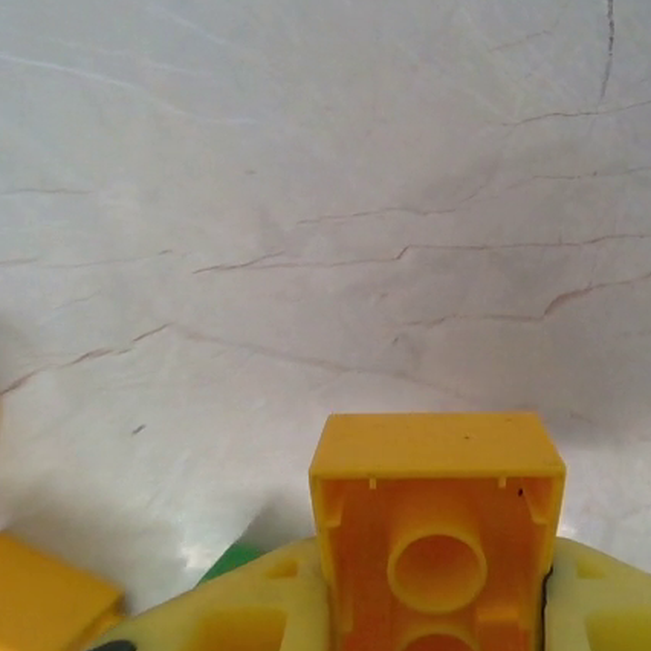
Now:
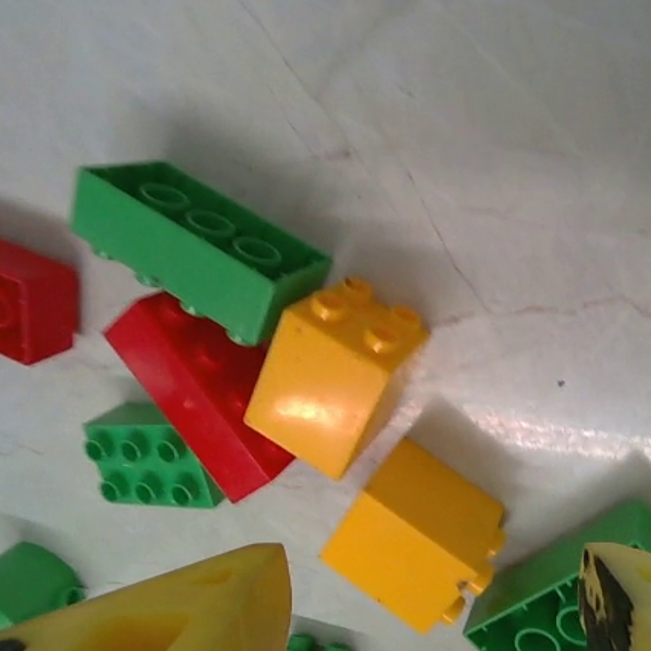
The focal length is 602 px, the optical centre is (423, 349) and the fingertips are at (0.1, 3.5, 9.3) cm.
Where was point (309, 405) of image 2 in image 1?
out of view
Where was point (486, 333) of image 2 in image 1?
[51, 393]
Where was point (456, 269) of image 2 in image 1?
[4, 329]
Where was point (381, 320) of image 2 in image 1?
out of view
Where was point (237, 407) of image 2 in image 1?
out of view
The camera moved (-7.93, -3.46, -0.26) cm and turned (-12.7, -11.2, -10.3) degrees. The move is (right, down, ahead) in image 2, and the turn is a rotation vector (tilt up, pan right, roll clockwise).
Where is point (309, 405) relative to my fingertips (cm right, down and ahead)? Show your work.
Match in image 1: out of view, so can't triangulate
Estimated depth ≈ 15.6 cm
Right of the camera = (x - centre x) × depth / focal length = (309 - 423) × 15.6 / 602 = -3.0 cm
Down from the camera = (y - centre y) × depth / focal length = (405 - 349) × 15.6 / 602 = 1.5 cm
Offset = (right, down, depth) - fingertips = (-3.0, 1.5, 15.6) - (0.1, 3.5, 9.3) = (-3.1, -2.0, 6.3) cm
Between the fingers? no
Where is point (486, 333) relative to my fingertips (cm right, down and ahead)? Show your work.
Match in image 1: (51, 393)
Lens distortion: small
Without the rotation = (51, 393) rotated by (12.7, 11.2, 10.3) degrees = (202, 209)
Shift in x = 202 - 486 = -284 px
Pixels from centre = 202 - 423 = -221 px
Depth = (focal length × move right - pixels from centre × move ahead) / shift = (602 × (-7.93) - (-221) × (-0.26)) / (-284) = (-4773.86 - 57.46) / (-284) = -4831.32 / (-284) = 17.0 cm
Right of the camera = (x - centre x) × depth / focal length = (486 - 423) × 17.0 / 602 = 1.8 cm
Down from the camera = (y - centre y) × depth / focal length = (333 - 349) × 17.0 / 602 = -0.5 cm
Offset = (right, down, depth) - fingertips = (1.8, -0.5, 17.0) - (0.1, 3.5, 9.3) = (1.7, -4.0, 7.7) cm
Between the fingers? no
